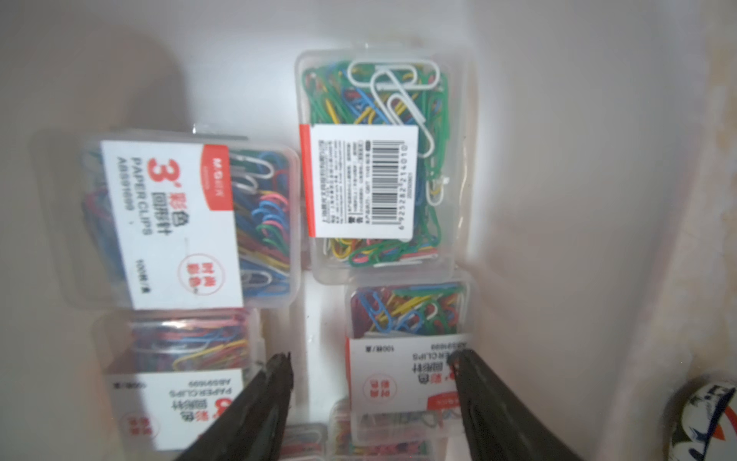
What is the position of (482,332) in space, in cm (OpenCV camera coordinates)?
(5.8, 5.1, 13.4)

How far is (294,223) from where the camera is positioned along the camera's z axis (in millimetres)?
90

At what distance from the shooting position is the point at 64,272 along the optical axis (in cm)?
8.3

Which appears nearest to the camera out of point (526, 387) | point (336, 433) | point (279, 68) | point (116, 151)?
point (116, 151)

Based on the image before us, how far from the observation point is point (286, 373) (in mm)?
94

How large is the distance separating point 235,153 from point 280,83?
35 millimetres

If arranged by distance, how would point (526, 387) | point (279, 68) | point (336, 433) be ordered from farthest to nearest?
point (526, 387) > point (336, 433) > point (279, 68)

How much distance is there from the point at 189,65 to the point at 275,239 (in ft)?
0.216

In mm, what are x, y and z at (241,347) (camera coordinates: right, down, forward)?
(-48, 42, 96)

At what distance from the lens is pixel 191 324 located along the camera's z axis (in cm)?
9.1

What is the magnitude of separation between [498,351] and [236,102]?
164 millimetres

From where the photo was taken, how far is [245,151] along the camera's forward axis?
8.0 cm

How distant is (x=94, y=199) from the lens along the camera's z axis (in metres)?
0.081

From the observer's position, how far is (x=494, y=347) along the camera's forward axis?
0.137 meters

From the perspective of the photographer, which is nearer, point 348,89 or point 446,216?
point 348,89

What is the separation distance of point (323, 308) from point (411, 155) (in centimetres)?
7.6

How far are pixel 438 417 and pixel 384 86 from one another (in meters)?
0.124

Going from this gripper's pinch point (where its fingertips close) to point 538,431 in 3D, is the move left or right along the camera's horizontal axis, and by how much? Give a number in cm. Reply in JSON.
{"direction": "right", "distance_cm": 3.9}

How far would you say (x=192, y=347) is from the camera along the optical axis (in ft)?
0.303

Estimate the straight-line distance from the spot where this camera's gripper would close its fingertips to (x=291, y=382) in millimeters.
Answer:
32

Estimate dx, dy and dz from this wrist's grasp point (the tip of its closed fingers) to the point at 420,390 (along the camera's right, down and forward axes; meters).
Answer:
(0.020, 0.012, 0.011)

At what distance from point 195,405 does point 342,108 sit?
0.113 meters

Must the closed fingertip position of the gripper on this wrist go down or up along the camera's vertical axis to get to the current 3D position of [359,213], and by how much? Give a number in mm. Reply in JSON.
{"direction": "up", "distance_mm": 55}

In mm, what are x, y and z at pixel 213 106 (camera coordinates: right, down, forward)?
(-59, -42, 96)

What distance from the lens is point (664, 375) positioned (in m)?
0.155

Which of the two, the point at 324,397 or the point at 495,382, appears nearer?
the point at 495,382

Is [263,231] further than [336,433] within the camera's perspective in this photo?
No
